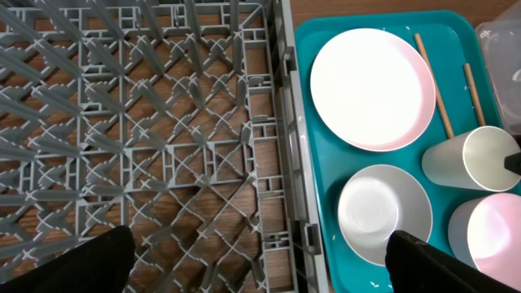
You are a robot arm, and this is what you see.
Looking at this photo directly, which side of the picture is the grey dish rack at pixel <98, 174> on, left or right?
left
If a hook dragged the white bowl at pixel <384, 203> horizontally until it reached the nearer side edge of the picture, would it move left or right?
right
